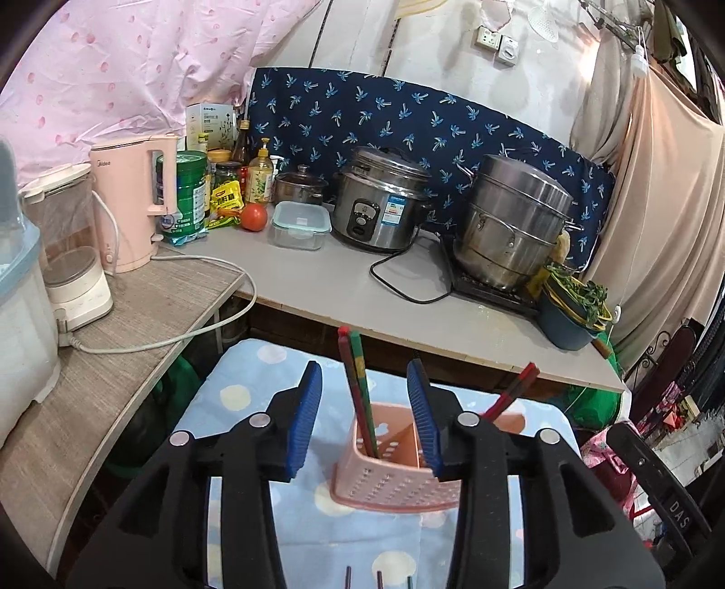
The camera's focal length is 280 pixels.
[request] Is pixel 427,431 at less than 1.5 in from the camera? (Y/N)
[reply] N
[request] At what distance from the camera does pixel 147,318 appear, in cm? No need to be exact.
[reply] Close to 32 cm.
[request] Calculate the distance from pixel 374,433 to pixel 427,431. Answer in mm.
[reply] 169 mm
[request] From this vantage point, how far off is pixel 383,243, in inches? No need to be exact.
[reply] That's 29 in.
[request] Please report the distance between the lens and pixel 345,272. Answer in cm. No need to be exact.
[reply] It's roughly 64 cm from the lens.
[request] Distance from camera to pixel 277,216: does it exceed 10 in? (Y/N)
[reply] Y
